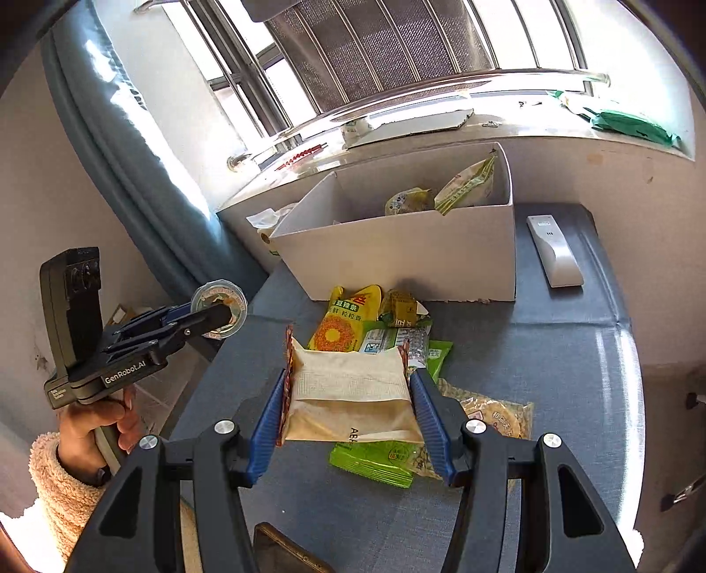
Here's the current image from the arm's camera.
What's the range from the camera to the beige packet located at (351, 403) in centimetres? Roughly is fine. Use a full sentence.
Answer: Measured from the camera, the beige packet located at (351, 403) is 11 cm away.
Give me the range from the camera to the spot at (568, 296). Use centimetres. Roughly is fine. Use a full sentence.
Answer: In this image, the depth of the spot at (568, 296) is roughly 23 cm.
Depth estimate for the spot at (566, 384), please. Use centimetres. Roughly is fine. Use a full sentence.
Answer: In this image, the depth of the spot at (566, 384) is roughly 18 cm.
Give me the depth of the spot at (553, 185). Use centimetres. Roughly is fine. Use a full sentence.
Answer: The z-distance from the camera to the spot at (553, 185) is 32 cm.
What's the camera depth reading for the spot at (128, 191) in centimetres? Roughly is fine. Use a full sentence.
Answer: In this image, the depth of the spot at (128, 191) is roughly 50 cm.
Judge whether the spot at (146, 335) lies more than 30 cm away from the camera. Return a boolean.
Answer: false
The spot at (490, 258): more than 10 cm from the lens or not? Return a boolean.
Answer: true
